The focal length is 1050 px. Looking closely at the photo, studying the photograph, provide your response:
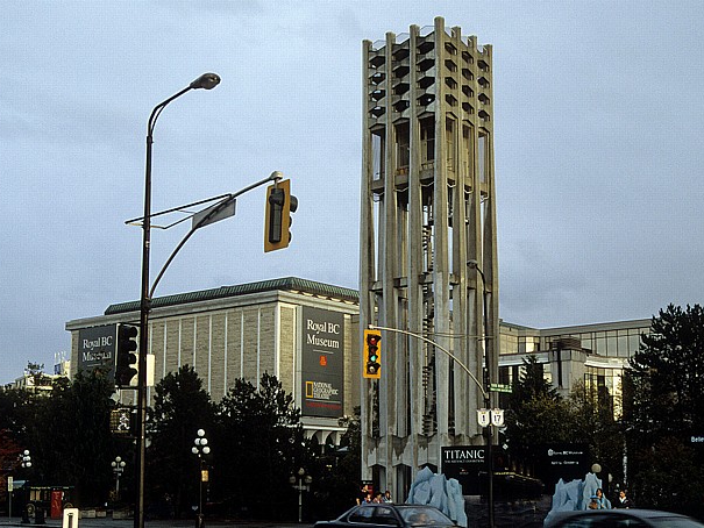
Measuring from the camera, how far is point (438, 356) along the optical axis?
200ft

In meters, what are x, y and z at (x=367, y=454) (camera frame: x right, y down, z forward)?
(0.90, 11.29, 62.40)

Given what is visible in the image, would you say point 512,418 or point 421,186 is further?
point 512,418

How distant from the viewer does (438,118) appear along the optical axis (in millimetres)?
60938

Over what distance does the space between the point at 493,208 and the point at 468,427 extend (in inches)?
530

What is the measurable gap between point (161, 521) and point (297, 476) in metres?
9.78

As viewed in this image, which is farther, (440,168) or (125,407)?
(440,168)

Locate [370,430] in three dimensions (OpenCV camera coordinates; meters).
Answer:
(1.11, 10.00, 63.00)

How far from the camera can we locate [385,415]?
6198 centimetres

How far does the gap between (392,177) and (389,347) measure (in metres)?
10.2

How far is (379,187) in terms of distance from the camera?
64.4 meters

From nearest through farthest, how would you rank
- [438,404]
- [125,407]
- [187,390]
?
[125,407] → [438,404] → [187,390]

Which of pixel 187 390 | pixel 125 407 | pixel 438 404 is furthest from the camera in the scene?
pixel 187 390

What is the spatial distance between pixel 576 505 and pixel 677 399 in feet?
110

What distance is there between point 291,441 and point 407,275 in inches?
556

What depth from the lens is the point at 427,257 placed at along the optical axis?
64902 millimetres

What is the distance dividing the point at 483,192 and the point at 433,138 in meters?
4.52

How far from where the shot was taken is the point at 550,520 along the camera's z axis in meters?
17.0

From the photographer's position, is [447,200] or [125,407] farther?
[447,200]

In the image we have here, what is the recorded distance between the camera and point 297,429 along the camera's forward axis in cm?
6907

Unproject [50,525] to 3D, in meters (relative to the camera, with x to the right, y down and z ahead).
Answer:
(-18.25, 15.82, 63.38)

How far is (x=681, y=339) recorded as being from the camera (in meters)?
68.8

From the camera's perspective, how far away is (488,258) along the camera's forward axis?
6409 centimetres
